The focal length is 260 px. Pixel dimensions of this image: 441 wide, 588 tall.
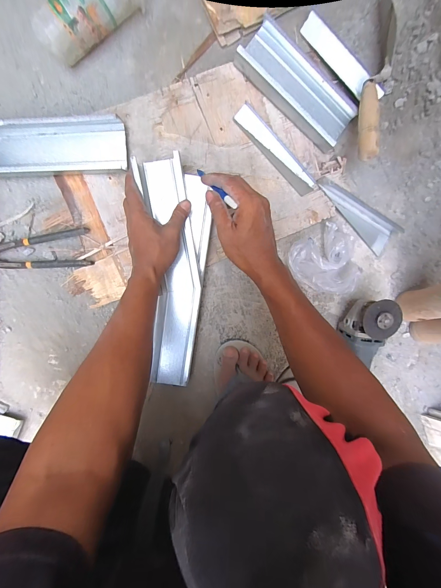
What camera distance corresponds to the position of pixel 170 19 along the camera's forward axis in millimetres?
442

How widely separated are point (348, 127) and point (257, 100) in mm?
176

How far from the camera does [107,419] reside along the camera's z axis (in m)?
0.250

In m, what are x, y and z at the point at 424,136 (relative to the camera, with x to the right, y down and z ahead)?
(0.389, -0.300, 0.506)

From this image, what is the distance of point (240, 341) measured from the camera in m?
0.526

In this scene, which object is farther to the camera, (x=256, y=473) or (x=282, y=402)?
(x=282, y=402)

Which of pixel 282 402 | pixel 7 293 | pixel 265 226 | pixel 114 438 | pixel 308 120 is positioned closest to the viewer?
pixel 282 402

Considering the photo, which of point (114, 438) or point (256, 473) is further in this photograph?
point (114, 438)

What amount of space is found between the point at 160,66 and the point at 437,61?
484 millimetres

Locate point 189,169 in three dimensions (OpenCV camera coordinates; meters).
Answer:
(-0.055, -0.220, 0.468)

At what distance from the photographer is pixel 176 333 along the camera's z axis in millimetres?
484

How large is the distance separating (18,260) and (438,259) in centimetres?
81.5

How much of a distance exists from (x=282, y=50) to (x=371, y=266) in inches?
16.35

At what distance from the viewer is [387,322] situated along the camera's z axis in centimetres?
45.2

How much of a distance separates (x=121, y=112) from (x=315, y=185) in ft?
1.172

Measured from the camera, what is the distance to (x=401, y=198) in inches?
20.26

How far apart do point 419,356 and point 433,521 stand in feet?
1.524

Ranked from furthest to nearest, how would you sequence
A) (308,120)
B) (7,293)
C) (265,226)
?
(7,293)
(308,120)
(265,226)

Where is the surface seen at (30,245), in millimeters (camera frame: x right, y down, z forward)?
(-344, -87, 481)

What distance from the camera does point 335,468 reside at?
141 millimetres

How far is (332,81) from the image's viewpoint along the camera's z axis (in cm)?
45.4

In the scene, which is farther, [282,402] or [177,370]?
[177,370]

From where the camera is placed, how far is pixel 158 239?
37.3cm
